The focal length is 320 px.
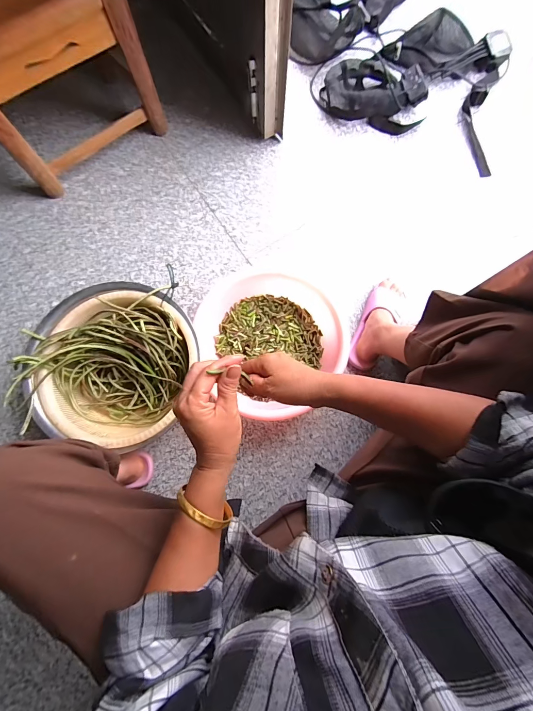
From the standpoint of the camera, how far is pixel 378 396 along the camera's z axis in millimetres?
328

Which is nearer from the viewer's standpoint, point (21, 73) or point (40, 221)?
point (21, 73)

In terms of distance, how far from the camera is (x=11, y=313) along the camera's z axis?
77.3cm

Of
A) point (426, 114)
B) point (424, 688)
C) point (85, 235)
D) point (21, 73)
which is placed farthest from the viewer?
point (426, 114)

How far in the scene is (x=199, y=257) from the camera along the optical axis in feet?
2.672

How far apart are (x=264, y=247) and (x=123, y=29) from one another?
1.680 ft

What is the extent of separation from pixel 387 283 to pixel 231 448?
625mm

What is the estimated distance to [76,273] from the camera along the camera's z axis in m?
0.798

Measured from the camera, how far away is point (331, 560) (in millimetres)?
240

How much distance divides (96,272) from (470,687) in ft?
2.982

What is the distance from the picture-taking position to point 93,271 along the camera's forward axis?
797mm

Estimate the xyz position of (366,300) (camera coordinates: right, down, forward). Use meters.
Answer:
(0.244, -0.134, 0.781)

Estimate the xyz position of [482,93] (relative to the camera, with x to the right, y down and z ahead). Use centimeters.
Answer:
(62.5, -75.8, 92.4)

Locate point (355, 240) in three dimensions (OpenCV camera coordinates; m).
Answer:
(0.237, -0.305, 0.848)

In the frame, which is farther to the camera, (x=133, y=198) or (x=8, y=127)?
(x=133, y=198)

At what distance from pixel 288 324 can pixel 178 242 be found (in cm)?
36.2

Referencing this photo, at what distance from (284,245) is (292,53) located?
0.648m

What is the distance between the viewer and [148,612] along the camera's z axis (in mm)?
277

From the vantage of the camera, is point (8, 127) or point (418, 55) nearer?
point (8, 127)

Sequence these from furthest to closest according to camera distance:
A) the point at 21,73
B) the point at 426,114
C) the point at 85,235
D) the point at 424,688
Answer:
the point at 426,114 → the point at 85,235 → the point at 21,73 → the point at 424,688

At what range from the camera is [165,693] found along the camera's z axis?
0.247 m

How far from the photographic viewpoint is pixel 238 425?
1.051 ft

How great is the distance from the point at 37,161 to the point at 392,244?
2.859 ft
